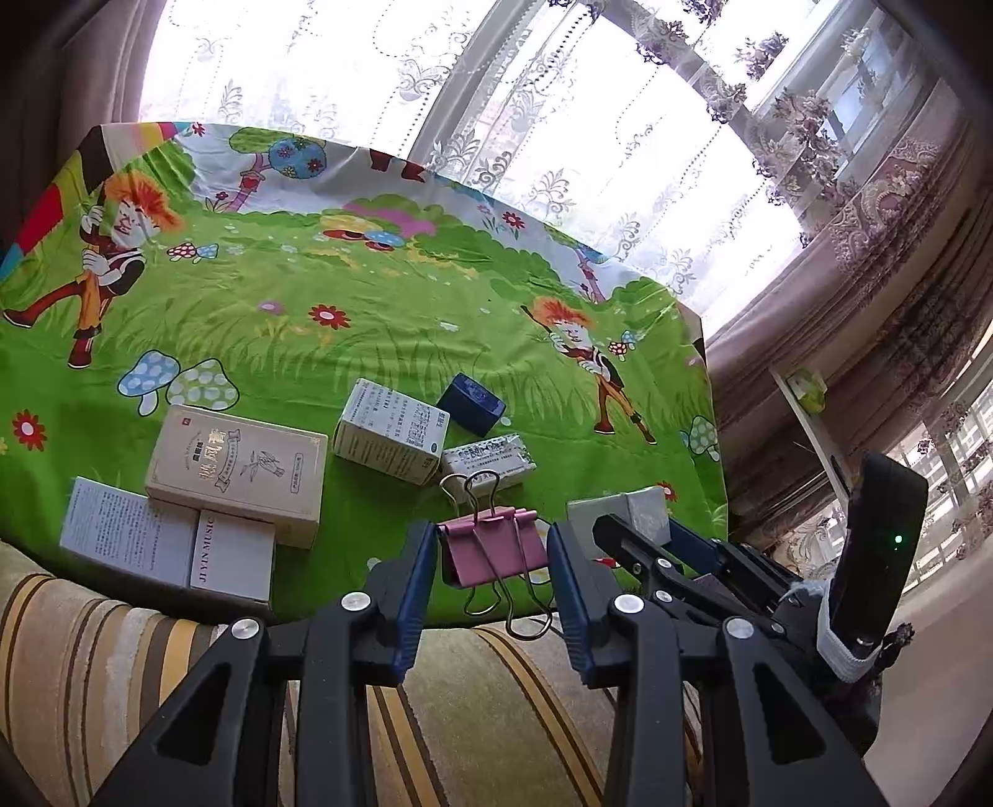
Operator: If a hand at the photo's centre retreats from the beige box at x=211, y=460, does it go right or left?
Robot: Right.
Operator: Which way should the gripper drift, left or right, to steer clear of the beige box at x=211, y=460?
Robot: Right.
